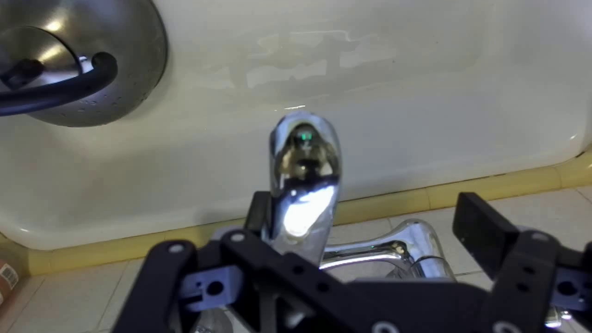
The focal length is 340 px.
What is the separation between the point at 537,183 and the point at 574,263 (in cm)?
35.7

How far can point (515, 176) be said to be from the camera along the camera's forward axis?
1.359ft

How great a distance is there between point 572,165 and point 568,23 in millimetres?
160

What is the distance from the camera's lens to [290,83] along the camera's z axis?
492mm

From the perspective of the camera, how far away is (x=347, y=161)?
450 millimetres

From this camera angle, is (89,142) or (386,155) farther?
(89,142)

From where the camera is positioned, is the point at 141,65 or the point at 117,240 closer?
the point at 141,65

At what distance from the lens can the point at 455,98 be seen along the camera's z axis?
1.607ft

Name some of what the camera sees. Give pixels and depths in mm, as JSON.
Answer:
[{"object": "curved chrome pipe", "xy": [384, 245], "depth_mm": 257}]

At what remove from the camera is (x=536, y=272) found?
0.296 ft

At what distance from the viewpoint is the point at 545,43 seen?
0.41 m

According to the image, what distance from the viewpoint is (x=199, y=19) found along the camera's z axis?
0.44m

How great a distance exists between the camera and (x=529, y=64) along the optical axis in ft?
1.42

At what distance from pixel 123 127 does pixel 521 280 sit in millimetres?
548

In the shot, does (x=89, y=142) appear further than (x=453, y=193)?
Yes

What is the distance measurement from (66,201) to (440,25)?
56.0 cm

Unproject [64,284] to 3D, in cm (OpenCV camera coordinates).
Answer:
(-28.8, 14.4, 41.7)

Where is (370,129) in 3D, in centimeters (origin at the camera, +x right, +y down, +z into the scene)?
(10.2, -5.5, 48.3)
